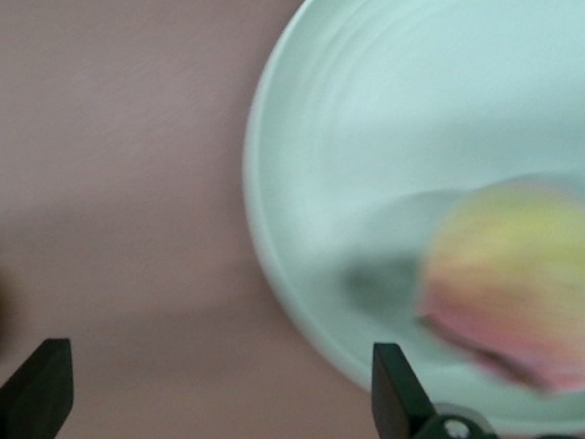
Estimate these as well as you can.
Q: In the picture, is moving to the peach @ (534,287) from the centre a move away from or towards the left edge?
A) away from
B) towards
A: A) away from
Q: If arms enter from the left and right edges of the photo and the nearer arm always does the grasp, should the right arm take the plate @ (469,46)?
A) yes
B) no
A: A) yes
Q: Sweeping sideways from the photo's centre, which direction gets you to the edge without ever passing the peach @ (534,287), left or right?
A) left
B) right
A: A) left
